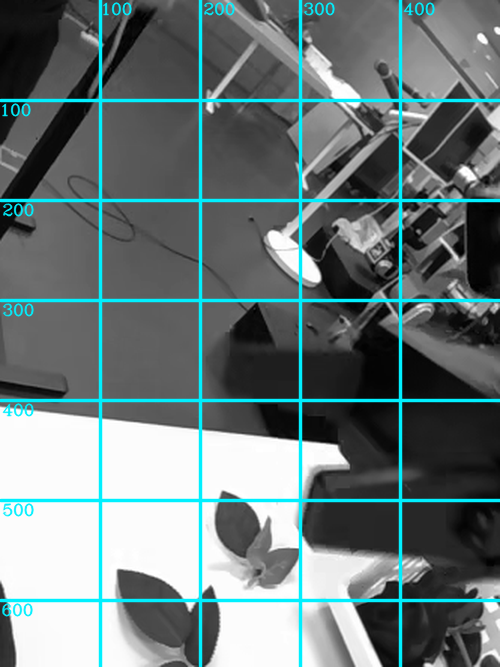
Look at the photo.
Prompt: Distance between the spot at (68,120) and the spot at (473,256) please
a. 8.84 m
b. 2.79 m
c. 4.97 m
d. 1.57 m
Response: d

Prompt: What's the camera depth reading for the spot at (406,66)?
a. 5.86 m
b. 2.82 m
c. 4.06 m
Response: a

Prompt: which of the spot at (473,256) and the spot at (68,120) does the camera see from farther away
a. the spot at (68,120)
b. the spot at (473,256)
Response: a

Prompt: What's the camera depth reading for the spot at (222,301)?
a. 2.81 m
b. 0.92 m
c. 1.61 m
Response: a

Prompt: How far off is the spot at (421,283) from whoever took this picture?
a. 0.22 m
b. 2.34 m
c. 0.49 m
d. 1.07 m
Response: b

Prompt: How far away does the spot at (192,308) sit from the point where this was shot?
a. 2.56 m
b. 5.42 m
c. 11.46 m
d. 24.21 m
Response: a

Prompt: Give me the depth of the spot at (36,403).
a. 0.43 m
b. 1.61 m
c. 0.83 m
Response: b

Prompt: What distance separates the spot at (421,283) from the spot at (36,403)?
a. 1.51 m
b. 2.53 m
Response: a

